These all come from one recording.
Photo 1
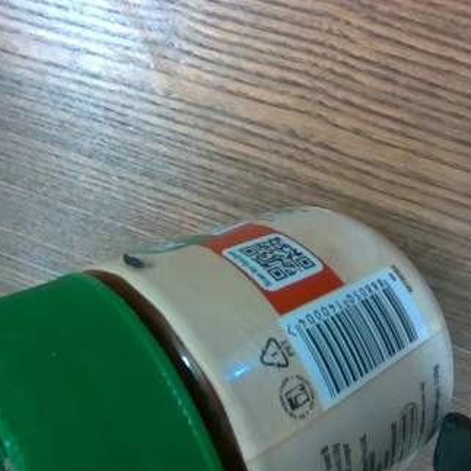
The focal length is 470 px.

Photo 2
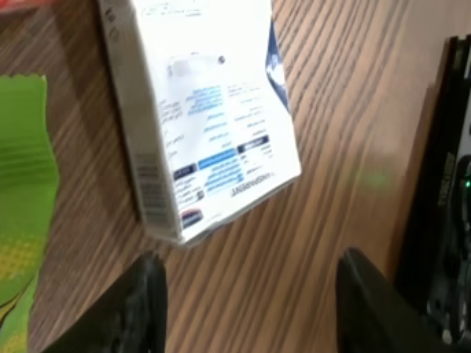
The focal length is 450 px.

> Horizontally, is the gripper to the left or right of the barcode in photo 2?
right
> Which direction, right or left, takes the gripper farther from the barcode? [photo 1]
left
